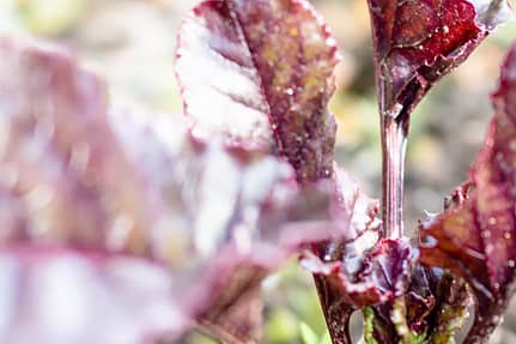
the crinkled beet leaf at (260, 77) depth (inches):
14.9
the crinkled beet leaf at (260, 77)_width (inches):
1.5
